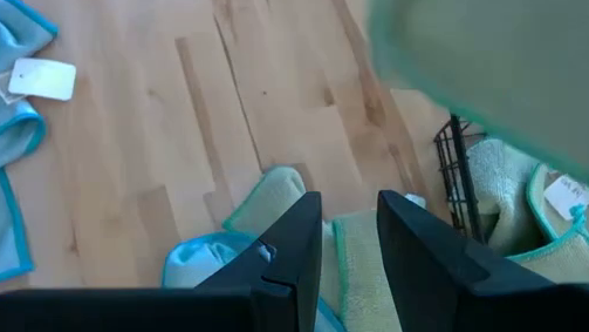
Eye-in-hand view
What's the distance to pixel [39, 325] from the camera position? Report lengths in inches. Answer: 1.4 in
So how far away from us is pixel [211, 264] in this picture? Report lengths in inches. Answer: 11.4 in
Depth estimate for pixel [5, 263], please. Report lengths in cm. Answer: 34.8 cm
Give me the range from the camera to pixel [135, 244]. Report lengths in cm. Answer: 35.5 cm
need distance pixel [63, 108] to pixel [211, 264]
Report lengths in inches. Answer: 8.5 in
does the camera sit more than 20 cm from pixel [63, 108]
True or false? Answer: True
